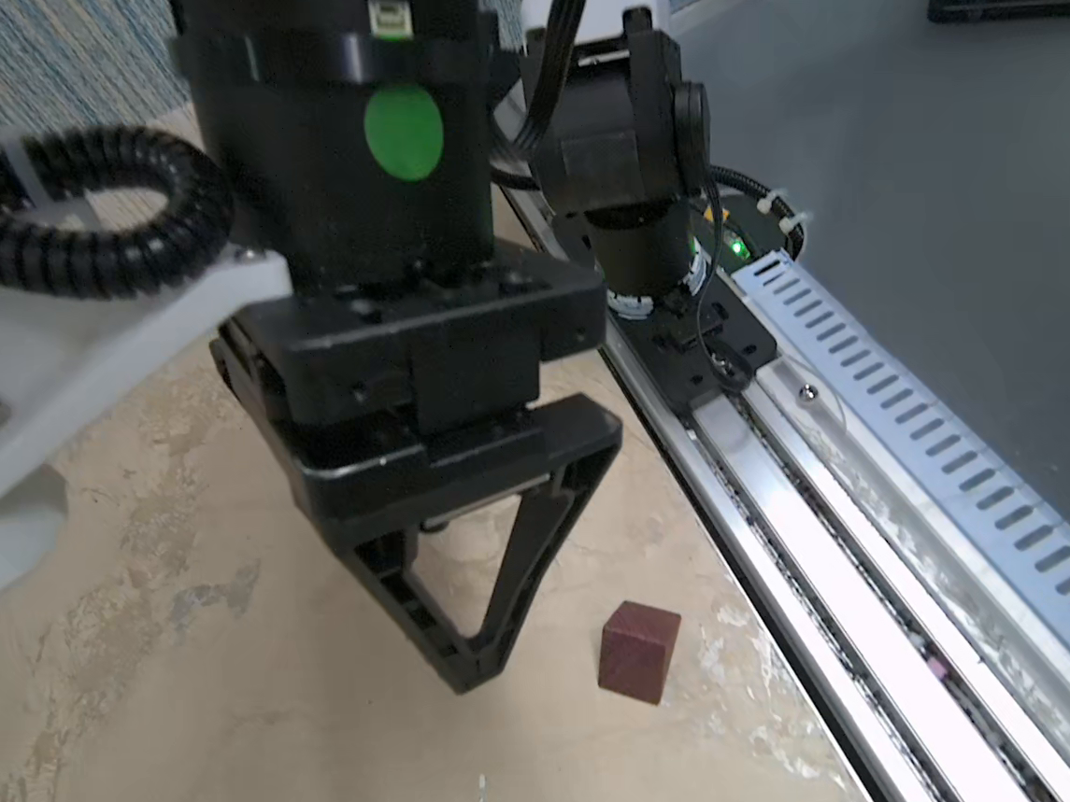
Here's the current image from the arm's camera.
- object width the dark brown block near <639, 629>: 3.1 cm
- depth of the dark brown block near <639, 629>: 28.0 cm
